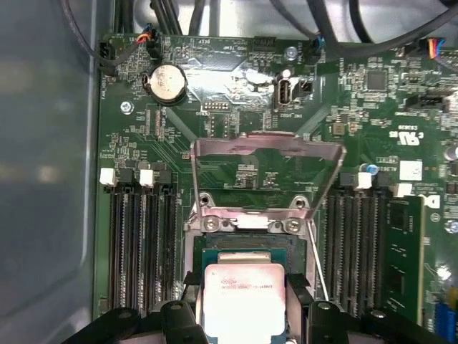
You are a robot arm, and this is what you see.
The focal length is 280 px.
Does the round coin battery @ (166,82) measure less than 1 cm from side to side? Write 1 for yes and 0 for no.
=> 0
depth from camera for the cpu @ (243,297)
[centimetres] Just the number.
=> 14
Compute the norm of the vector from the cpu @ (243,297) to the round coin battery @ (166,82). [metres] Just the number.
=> 0.12
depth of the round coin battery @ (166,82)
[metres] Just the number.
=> 0.16
